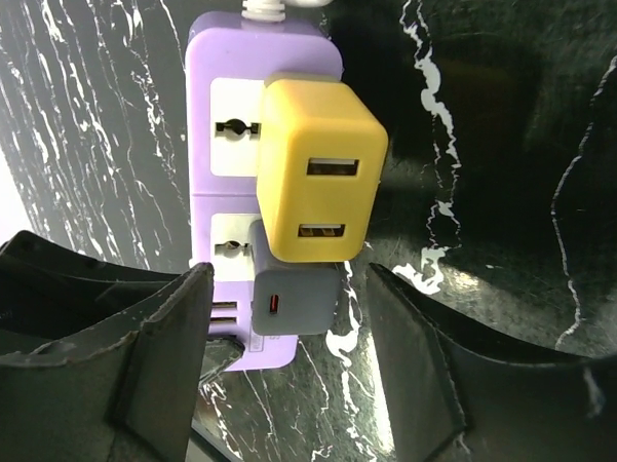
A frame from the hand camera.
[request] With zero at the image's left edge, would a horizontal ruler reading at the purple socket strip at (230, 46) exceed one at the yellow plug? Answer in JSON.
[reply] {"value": "no"}
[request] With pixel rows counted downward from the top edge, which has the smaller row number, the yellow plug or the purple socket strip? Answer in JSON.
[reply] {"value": "the purple socket strip"}
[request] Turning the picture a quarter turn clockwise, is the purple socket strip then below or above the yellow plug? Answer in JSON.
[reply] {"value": "above"}
